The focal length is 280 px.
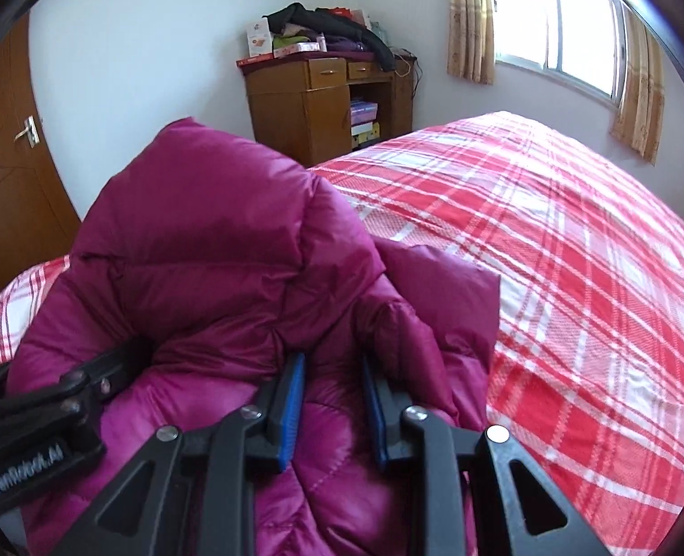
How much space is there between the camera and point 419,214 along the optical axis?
221mm

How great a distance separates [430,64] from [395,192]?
1880 mm

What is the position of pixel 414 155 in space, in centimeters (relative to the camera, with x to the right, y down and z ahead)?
(9.6, -16.2, 33.3)

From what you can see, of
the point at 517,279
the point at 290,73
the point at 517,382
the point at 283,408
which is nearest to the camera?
the point at 283,408

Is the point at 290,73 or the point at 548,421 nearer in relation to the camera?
the point at 548,421

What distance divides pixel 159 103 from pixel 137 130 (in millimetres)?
174

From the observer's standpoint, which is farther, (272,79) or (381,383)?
(272,79)

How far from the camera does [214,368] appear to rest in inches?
4.18

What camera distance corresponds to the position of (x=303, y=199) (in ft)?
0.386

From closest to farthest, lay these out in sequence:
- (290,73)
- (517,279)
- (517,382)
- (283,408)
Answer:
(283,408) → (517,382) → (517,279) → (290,73)

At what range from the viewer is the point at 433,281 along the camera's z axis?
12.0 cm

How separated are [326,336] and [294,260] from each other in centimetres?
3.3

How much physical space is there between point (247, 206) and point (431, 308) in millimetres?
90

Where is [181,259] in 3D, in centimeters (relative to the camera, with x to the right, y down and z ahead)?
(-7.4, -0.9, 11.3)

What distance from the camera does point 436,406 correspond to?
0.280 feet

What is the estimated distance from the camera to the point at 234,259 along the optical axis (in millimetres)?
113

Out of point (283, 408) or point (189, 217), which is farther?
point (189, 217)

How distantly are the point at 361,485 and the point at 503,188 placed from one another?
325mm

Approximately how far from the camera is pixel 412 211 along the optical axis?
22.5 centimetres

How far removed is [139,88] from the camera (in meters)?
0.818

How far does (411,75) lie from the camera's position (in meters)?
1.380

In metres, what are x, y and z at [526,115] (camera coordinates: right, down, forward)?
(1.148, -1.021, 1.225)

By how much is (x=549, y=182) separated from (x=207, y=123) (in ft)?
4.917
